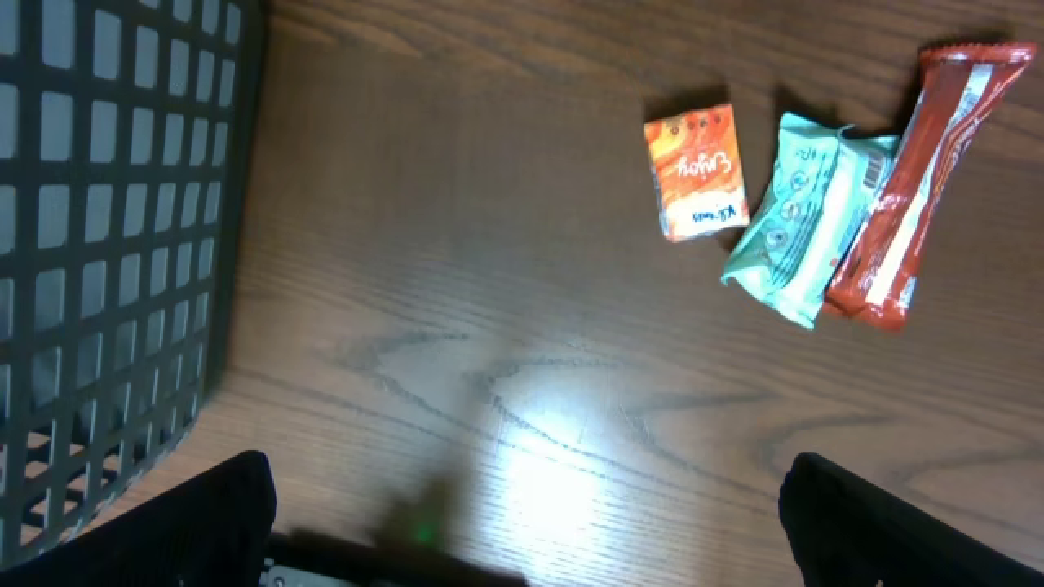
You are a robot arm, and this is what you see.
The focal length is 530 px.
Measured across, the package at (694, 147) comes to 5.0 centimetres.
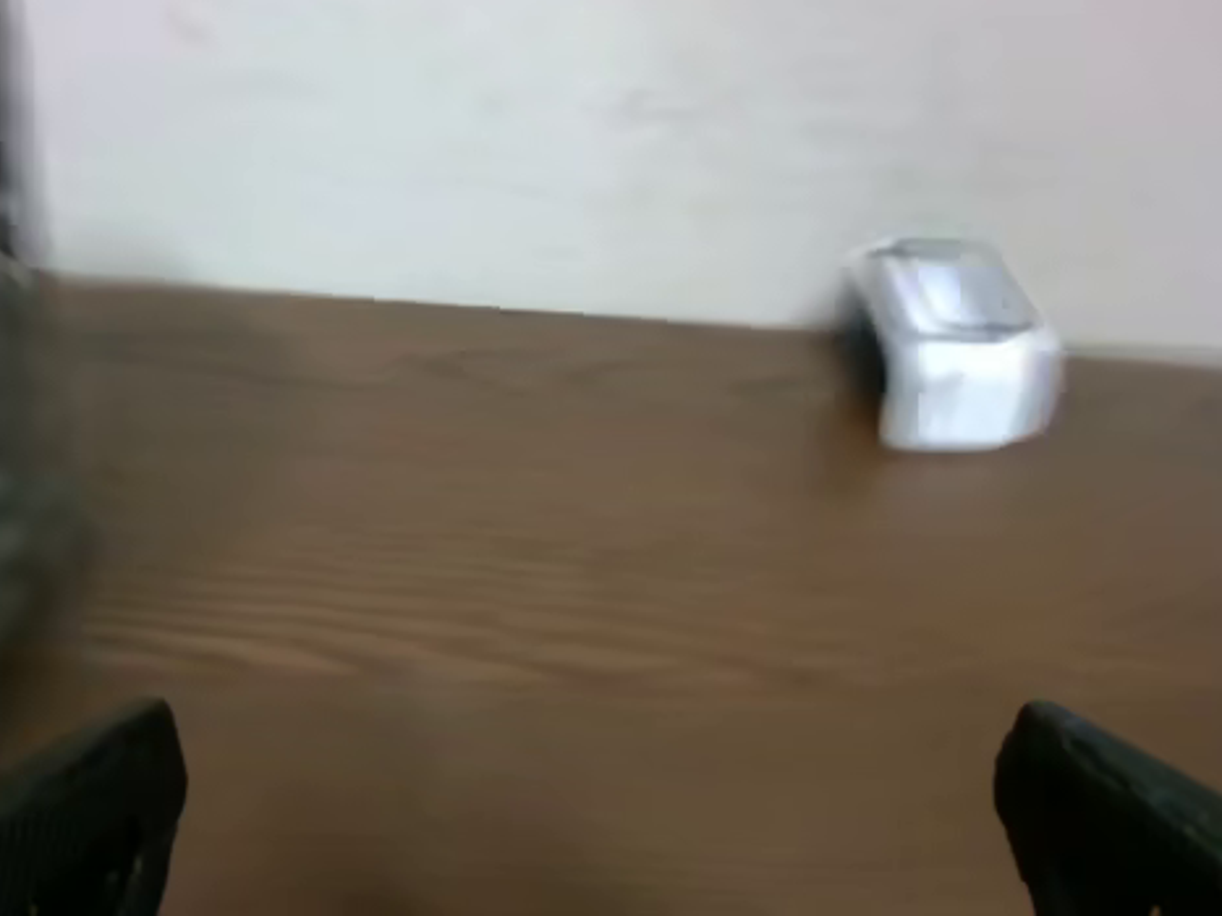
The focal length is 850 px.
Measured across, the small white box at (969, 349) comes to 10.3 centimetres.
